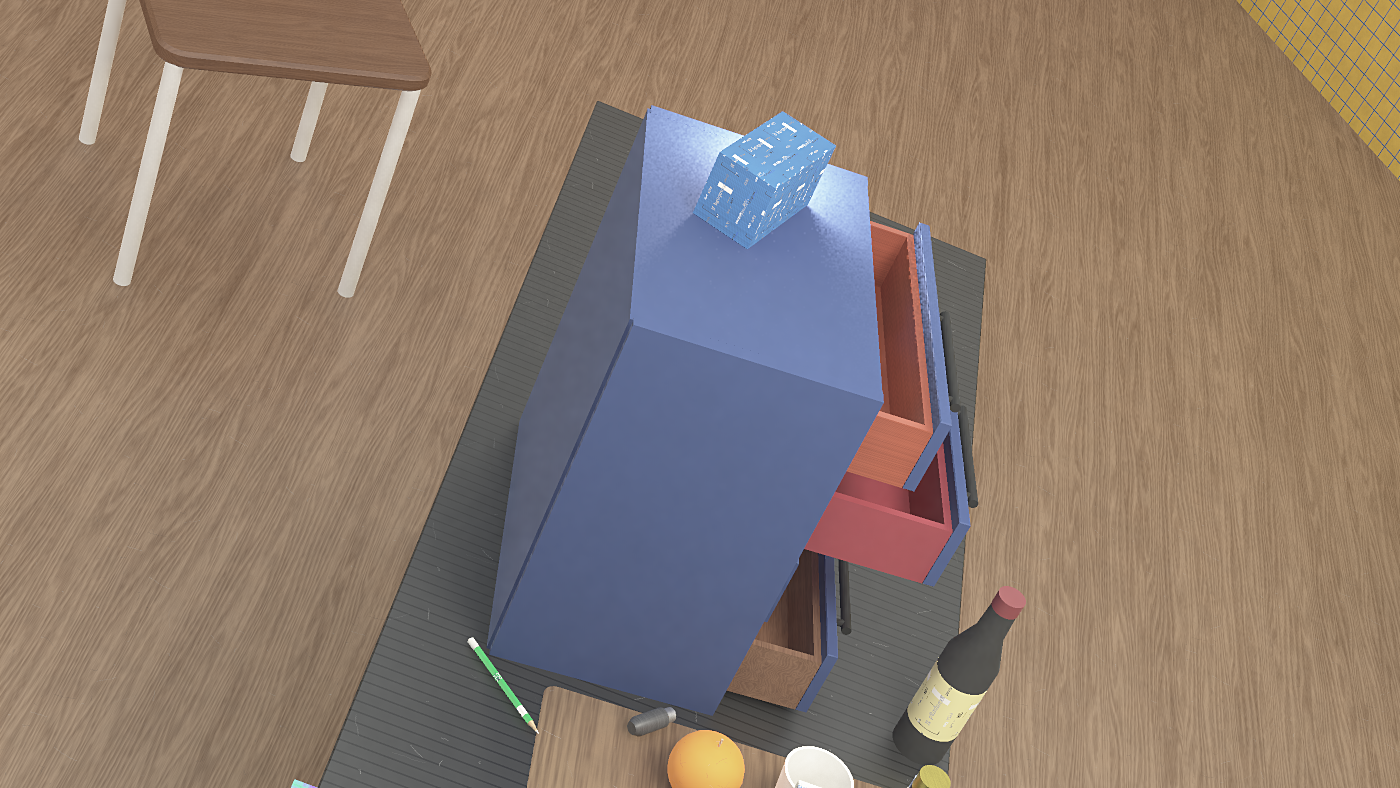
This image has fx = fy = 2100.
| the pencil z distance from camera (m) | 2.1 |
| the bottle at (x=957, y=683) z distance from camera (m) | 2.1 |
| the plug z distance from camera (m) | 2.1 |
